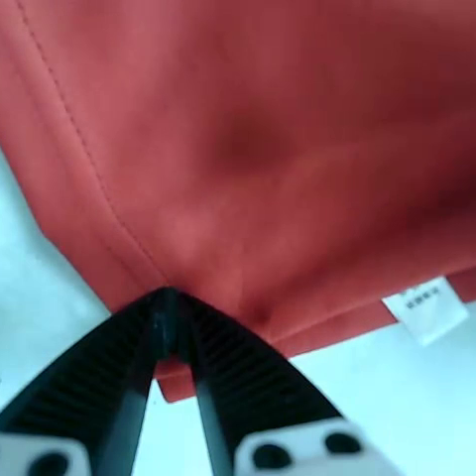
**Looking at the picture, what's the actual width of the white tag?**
~16 mm

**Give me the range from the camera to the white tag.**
~124 mm

